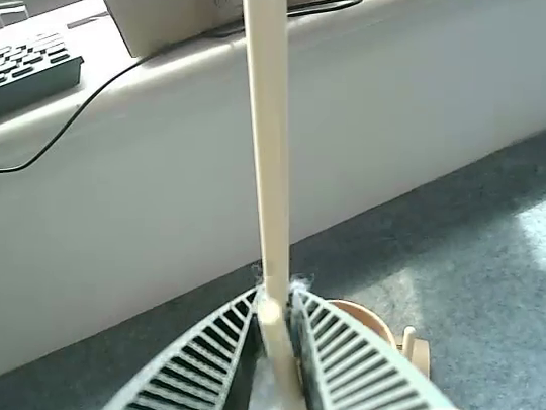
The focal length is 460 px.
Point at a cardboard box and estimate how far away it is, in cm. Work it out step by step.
Position in the image: (153, 15)
Opposite edges: (114, 20), (234, 20)
Span in pixels = 234 - 114 = 120 px
Real span: about 9.2 cm
Distance from the camera = focal length * real span / span in pixels = 460 * 9.2 / 120 = 35.3 cm
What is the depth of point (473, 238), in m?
0.512
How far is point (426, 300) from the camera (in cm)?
46.9
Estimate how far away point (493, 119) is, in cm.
56.5
